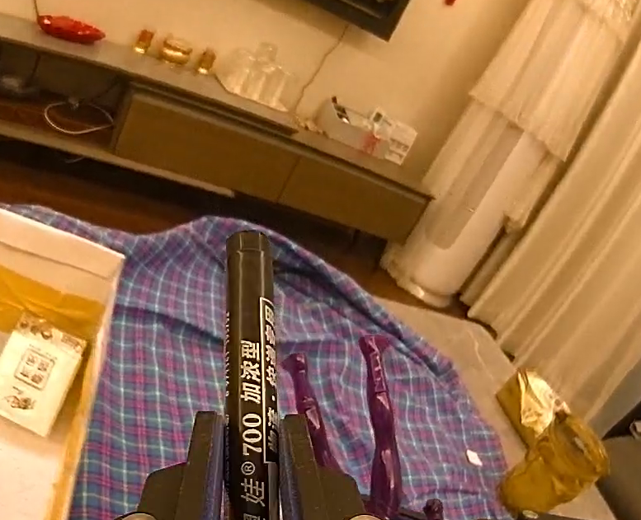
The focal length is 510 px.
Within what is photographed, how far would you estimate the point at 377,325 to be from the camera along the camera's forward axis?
2.091 feet

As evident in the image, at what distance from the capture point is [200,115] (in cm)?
146.2

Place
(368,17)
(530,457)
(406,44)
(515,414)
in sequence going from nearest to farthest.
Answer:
(530,457) → (515,414) → (368,17) → (406,44)

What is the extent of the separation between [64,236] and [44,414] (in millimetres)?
119

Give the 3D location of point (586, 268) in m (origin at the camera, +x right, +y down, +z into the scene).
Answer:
(1.069, 0.015, 1.835)

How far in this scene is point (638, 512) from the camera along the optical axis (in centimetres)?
83.3

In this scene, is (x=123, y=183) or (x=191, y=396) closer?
(x=191, y=396)

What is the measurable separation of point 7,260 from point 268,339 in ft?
0.853

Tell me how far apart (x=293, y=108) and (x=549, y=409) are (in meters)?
1.567

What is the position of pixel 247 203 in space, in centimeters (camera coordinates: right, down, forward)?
(-27.0, -21.0, 187.3)

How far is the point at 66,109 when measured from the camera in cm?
144.0

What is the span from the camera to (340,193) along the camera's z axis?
1.792 m

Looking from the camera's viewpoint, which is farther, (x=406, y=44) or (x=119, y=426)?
(x=406, y=44)

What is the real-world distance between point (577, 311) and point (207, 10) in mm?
1790

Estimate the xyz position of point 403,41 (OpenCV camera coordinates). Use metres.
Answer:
(0.363, -0.893, 1.940)

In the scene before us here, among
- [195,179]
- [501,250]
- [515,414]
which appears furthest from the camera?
[501,250]

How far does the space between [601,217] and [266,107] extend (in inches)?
53.52

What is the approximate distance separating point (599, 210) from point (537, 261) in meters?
0.354

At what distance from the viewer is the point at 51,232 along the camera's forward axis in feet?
0.975

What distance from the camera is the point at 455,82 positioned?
212.9 centimetres

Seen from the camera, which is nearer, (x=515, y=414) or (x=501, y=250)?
(x=515, y=414)

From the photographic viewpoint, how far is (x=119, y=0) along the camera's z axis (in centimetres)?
147.9

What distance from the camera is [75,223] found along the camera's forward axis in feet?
1.727
